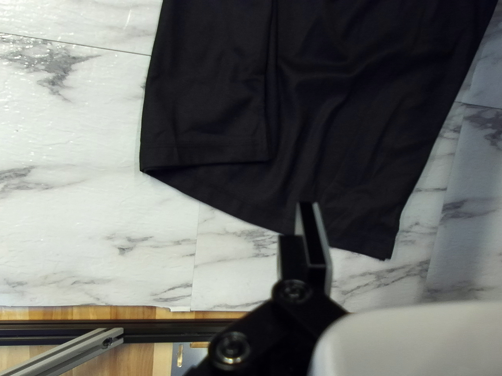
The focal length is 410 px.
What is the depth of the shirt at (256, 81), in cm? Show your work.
Real size ≈ 33.6 cm
Edge pixels: (151, 54), (439, 130)
Apparent size = sqrt((439 - 151)^2 + (130 - 54)^2) = 298 px
Distance from the camera = focal length * real size / apparent size = 410 * 33.6 / 298 = 46.2 cm
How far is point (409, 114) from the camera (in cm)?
47.5
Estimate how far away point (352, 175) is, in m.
0.48
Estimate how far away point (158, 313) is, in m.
0.48
